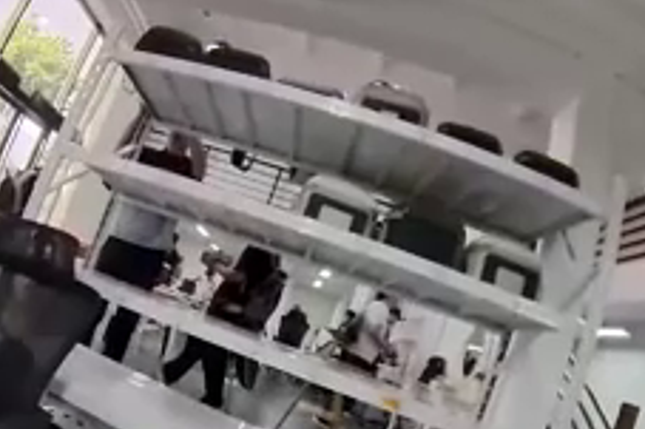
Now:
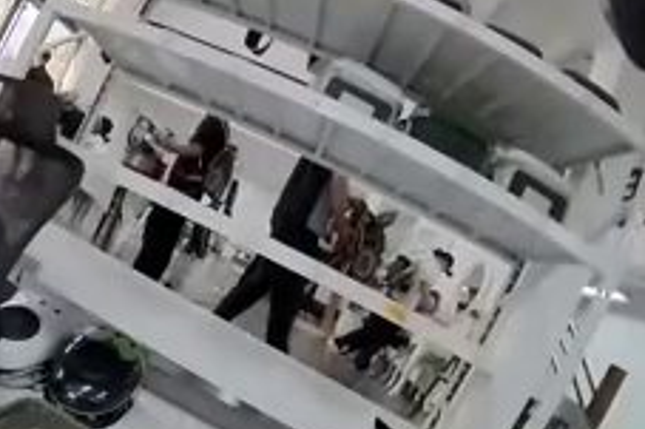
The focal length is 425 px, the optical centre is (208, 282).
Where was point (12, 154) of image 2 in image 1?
[35, 290]
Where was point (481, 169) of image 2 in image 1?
[454, 261]
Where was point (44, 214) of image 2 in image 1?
[68, 343]
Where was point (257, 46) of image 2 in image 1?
[242, 164]
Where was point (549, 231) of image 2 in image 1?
[524, 310]
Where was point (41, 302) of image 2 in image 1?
[64, 416]
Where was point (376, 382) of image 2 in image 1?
out of view
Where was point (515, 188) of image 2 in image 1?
[488, 274]
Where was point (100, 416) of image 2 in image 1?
out of view
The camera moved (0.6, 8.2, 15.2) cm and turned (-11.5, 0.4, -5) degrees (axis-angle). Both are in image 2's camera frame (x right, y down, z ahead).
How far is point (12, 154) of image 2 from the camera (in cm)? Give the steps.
In image 1: (35, 290)
Lens distortion: too large to triangulate
Estimated depth ≈ 111.4 cm
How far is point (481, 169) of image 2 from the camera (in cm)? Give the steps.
In image 1: (454, 261)
Lens distortion: too large to triangulate
Estimated depth ≈ 120.8 cm
